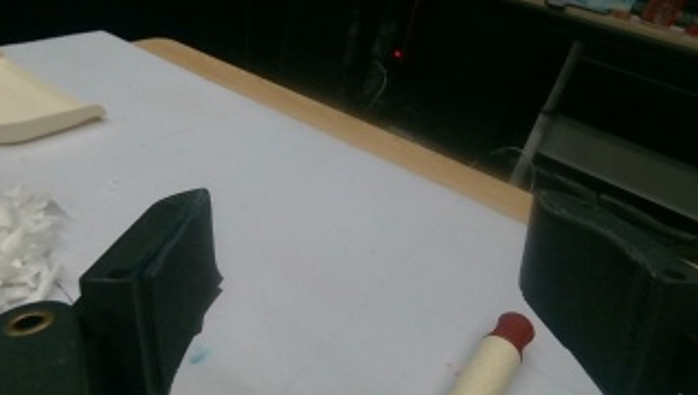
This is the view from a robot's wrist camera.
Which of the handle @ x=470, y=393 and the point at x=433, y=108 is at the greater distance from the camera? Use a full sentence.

As for the handle @ x=470, y=393 and the point at x=433, y=108, the farther away is the point at x=433, y=108.

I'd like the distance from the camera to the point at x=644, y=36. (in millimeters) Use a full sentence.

In this image, the depth of the point at x=644, y=36 is roughly 958 mm.

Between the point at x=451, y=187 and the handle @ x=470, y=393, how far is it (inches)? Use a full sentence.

The handle @ x=470, y=393 and the point at x=451, y=187 sit about 9.7 in from each other.

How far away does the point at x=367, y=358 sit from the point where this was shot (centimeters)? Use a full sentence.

The point at x=367, y=358 has a depth from the camera of 26.3 cm.

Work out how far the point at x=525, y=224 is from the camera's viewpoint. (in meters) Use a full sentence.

The range from the camera to the point at x=525, y=224 is 0.408 m.

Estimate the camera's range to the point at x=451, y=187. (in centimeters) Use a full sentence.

The point at x=451, y=187 has a depth from the camera of 46.7 cm.

